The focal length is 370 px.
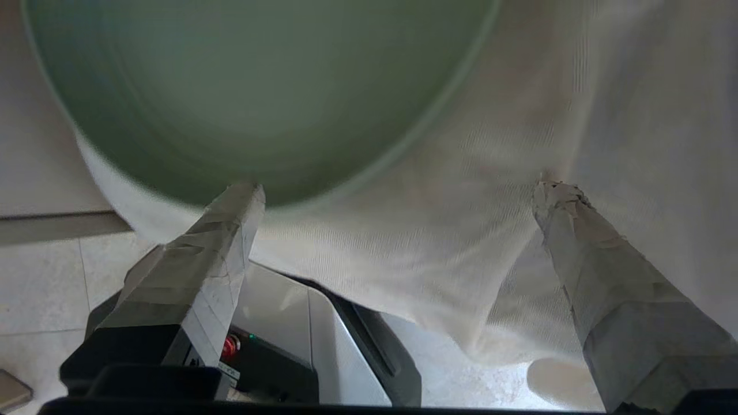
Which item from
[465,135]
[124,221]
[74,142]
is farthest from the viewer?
[124,221]

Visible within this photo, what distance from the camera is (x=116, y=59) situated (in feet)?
0.538

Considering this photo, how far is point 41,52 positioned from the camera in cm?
15.5

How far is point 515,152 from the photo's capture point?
0.393 feet

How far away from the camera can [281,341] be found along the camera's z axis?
0.453 metres

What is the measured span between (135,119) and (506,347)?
7.54 inches

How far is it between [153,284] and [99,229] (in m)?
0.212

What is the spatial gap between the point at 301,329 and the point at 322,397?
0.083m

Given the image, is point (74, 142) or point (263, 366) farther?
point (263, 366)

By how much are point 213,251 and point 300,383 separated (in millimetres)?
414

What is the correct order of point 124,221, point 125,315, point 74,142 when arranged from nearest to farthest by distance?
point 125,315
point 74,142
point 124,221

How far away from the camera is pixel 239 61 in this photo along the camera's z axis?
0.150 metres

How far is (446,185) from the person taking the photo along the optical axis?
127mm

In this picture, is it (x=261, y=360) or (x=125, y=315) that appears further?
(x=261, y=360)

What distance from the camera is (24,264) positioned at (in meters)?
1.036

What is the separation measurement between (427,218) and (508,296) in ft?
0.156

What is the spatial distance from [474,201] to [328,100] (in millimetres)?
62

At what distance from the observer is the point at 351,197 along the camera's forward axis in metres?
0.130

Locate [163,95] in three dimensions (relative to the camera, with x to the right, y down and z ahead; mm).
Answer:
(-91, -50, 162)

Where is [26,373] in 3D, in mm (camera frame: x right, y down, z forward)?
(-956, 461, 1024)

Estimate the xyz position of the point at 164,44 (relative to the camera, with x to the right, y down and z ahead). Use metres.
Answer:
(-0.090, -0.072, 0.161)

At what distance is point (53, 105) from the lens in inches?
8.01
